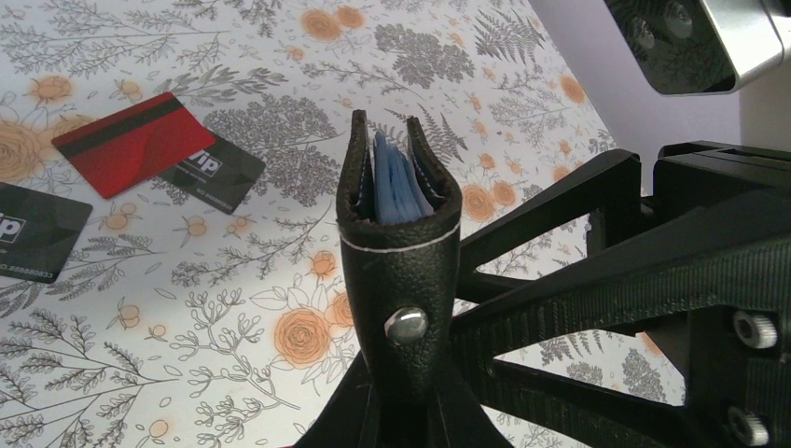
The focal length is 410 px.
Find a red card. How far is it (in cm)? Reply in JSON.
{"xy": [130, 145], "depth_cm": 28.0}
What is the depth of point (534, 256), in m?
0.409
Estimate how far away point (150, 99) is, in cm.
29.9
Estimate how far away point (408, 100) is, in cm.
41.8
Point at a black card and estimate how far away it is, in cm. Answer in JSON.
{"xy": [42, 218], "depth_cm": 24.2}
